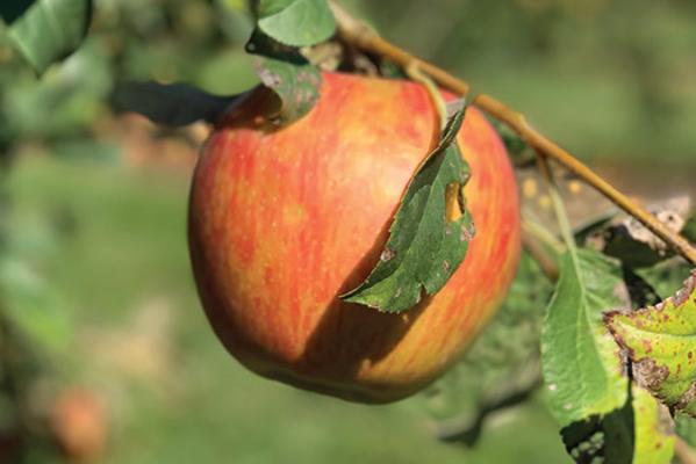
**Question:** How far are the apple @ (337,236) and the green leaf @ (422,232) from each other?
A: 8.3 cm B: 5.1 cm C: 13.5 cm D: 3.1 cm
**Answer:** D

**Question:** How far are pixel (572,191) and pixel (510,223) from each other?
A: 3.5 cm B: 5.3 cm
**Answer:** B

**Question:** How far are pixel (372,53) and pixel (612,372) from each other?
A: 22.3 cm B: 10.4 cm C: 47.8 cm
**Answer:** B

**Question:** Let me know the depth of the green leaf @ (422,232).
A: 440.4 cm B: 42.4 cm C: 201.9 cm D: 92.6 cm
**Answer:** B

